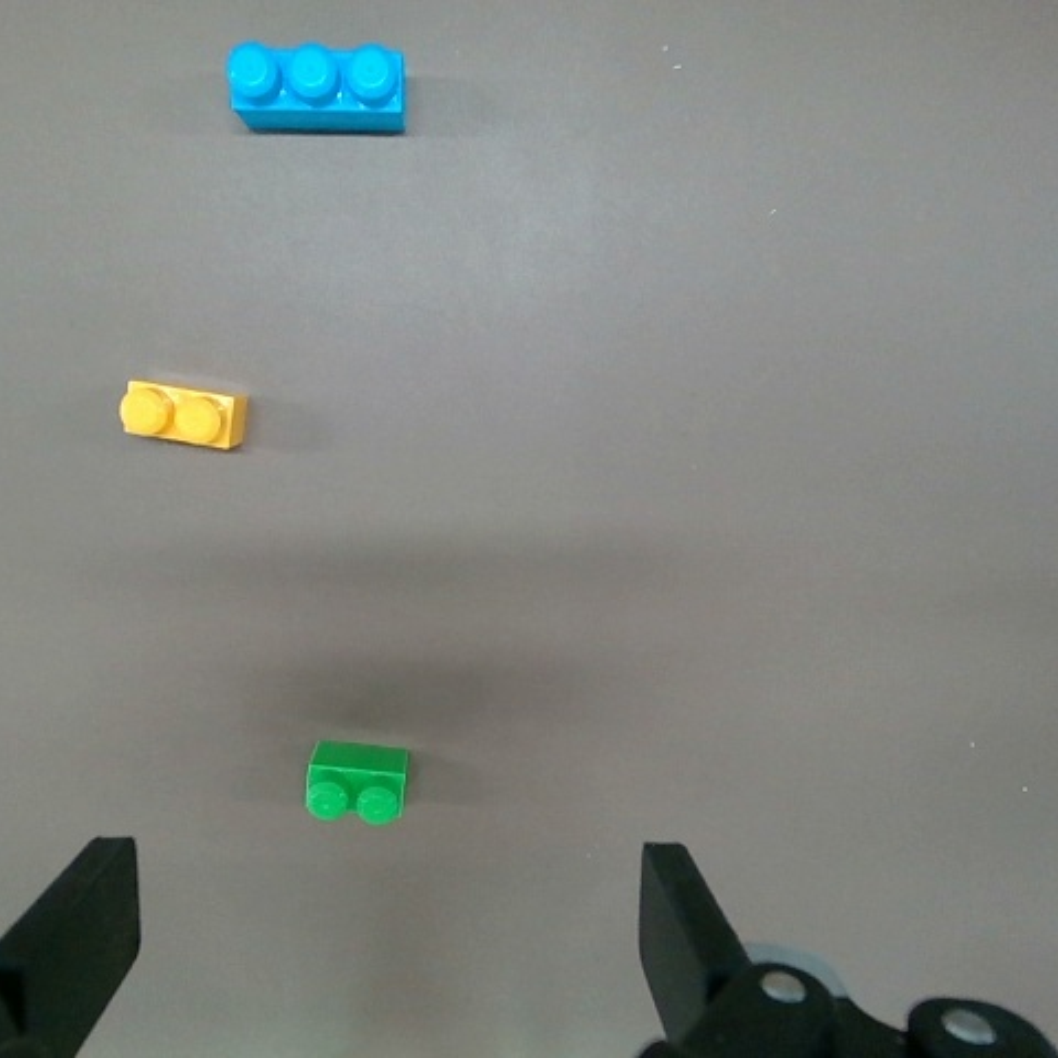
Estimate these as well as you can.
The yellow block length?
Approx. 7.1 centimetres
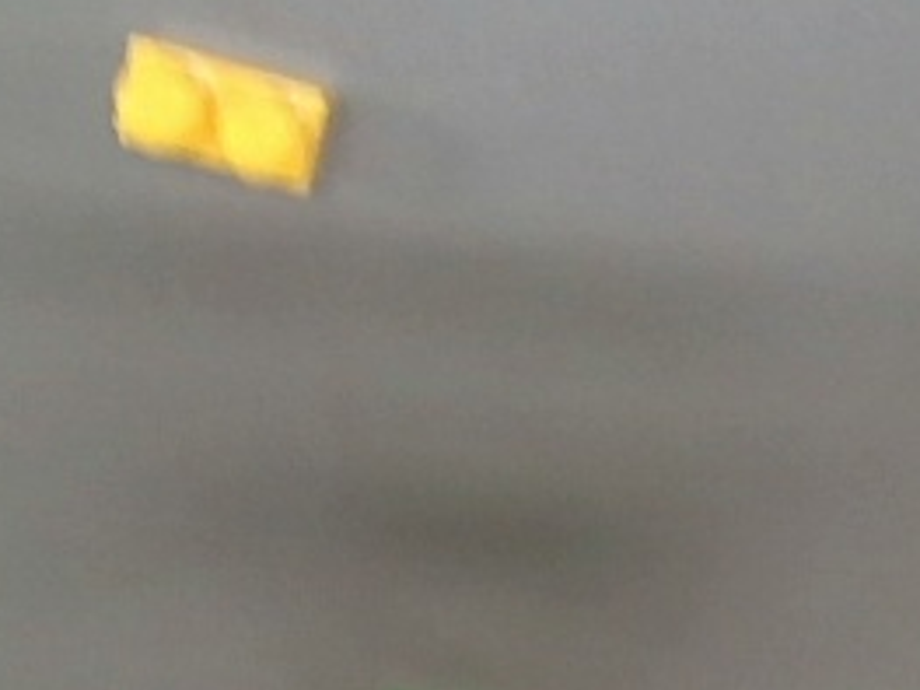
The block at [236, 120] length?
Approx. 6.5 centimetres
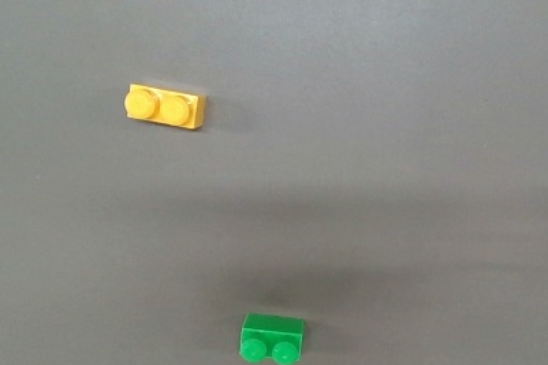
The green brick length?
Approx. 6.4 centimetres
